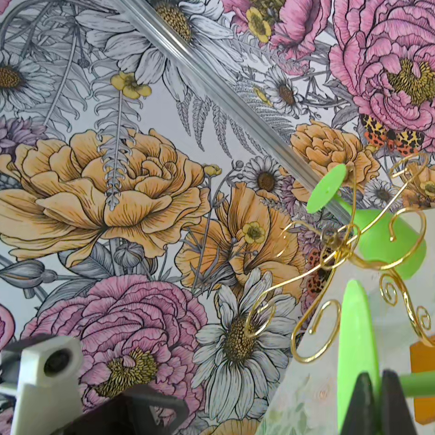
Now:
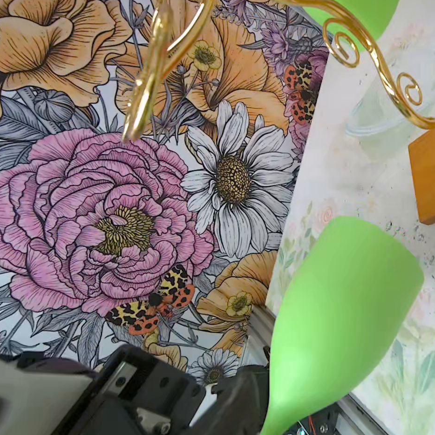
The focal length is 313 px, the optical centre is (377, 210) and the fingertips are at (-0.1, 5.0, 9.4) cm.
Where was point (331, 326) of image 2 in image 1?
out of view
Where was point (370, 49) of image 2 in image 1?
[403, 292]
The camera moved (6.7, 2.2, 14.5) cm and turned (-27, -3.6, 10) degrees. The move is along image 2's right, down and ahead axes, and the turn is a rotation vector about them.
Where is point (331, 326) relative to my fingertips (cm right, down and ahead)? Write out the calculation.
Match in image 1: out of view, so can't triangulate
Depth ≈ 17.3 cm
Right of the camera ≈ -2.5 cm
Down from the camera ≈ 6.0 cm
Offset = (right, down, depth) - fingertips = (-2.5, 6.0, 17.3) - (-0.1, 5.0, 9.4) = (-2.4, 1.0, 7.9) cm
Between the fingers? no
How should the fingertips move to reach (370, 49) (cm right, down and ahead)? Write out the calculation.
Match in image 1: (403, 292)
Lens distortion: small, but non-square pixels can throw off triangulation
Depth ≈ 26.9 cm
Right of the camera ≈ -0.6 cm
Down from the camera ≈ -13.0 cm
Offset = (right, down, depth) - fingertips = (-0.6, -13.0, 26.9) - (-0.1, 5.0, 9.4) = (-0.5, -18.0, 17.5) cm
Between the fingers? no
